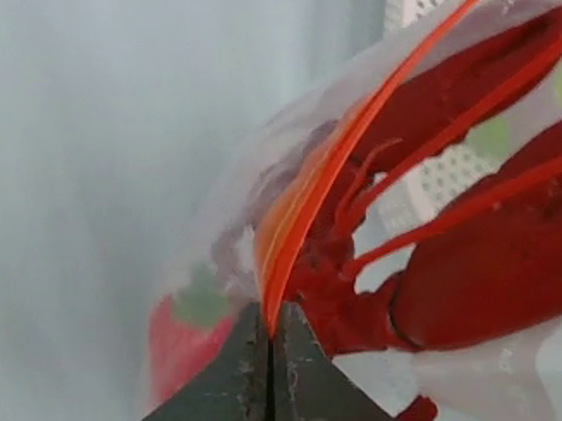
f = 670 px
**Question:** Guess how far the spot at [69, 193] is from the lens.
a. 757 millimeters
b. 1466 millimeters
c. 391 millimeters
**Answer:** c

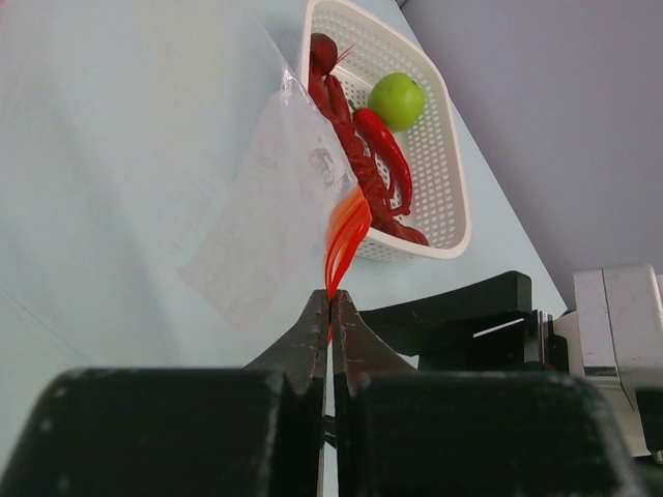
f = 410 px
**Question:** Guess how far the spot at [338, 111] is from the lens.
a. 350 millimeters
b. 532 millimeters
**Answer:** b

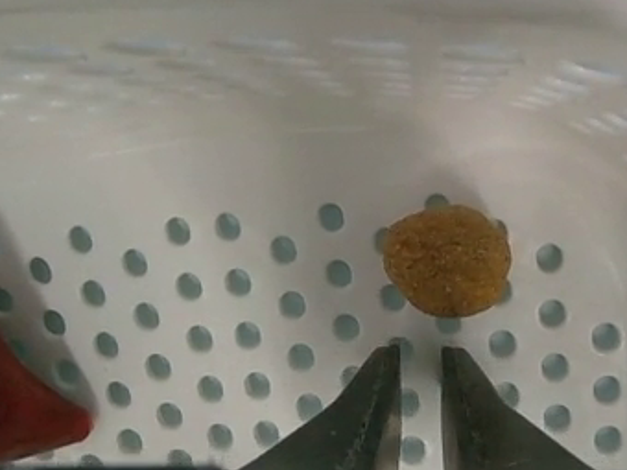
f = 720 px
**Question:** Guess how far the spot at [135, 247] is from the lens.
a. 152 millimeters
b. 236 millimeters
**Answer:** a

